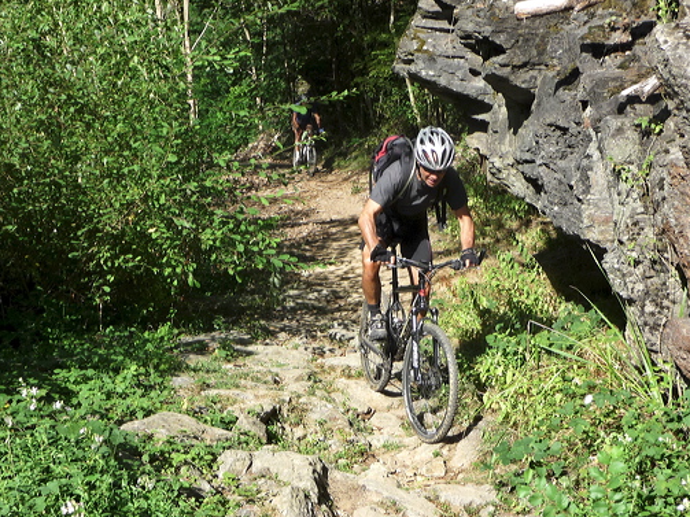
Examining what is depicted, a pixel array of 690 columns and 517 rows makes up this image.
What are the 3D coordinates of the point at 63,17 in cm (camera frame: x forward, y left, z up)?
(711, 264, 227)

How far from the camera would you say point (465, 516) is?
16.3ft

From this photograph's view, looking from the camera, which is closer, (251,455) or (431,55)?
(251,455)

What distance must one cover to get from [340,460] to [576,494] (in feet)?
6.10

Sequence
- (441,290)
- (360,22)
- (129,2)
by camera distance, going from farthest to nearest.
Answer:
(360,22)
(441,290)
(129,2)

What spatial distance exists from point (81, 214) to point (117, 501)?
13.0 feet

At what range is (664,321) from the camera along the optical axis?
208 inches

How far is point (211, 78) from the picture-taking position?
9.33m

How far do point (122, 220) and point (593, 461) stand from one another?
4814 millimetres

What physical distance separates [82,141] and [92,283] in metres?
1.61

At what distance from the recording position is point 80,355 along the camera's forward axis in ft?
21.4

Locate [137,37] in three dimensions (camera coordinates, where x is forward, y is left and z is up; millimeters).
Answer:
(7200, 1967, 2095)

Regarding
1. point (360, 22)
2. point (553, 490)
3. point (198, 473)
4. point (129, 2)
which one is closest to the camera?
point (553, 490)

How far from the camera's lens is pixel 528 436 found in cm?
520

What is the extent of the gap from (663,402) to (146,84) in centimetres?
526

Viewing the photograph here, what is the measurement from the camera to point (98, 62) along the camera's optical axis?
7.17 meters

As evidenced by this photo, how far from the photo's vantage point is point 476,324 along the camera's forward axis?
7571 millimetres

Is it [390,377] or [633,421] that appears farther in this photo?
[390,377]

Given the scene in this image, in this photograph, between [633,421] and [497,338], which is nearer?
[633,421]

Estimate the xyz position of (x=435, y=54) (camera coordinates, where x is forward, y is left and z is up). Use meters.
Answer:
(11.35, -1.33, 3.01)

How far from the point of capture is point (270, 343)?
27.3 ft

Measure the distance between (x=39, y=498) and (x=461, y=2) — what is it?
9.22 m

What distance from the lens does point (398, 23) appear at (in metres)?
18.5
